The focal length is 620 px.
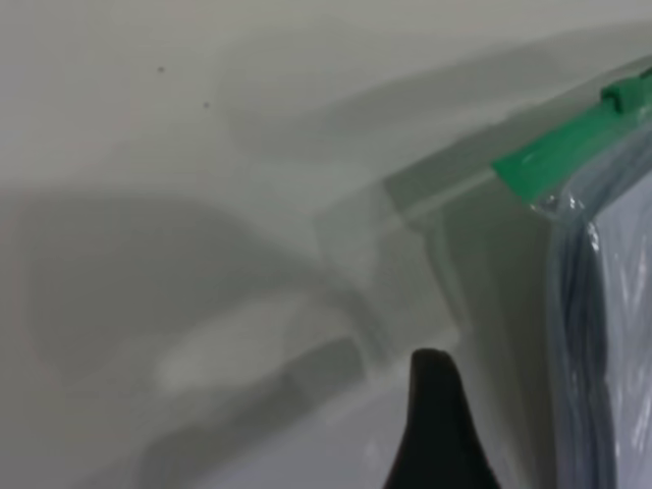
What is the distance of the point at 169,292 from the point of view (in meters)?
0.141

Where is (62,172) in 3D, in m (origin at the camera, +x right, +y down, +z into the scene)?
(-0.057, -0.017, 0.132)

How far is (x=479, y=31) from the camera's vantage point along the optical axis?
18.8cm

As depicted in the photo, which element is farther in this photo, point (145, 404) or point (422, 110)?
point (422, 110)

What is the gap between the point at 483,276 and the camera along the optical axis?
0.183 m

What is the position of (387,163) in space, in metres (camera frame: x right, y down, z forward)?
(0.015, -0.025, 0.173)

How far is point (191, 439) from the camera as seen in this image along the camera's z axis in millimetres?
141

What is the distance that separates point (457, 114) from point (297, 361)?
3.44 inches

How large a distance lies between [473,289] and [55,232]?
0.112 meters

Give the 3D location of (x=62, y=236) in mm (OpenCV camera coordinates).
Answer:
(-56, -3, 131)

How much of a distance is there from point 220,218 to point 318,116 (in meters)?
0.039

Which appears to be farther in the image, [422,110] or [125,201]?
[422,110]

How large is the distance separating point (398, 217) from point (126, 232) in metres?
0.073

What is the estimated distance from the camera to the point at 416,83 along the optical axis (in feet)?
0.589

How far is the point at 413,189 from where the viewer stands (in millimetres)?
176

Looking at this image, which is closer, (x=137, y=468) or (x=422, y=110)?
(x=137, y=468)

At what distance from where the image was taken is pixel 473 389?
0.178m

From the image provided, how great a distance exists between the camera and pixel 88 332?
132 millimetres

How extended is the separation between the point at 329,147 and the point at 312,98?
0.044 ft

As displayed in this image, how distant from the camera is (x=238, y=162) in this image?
15.1cm
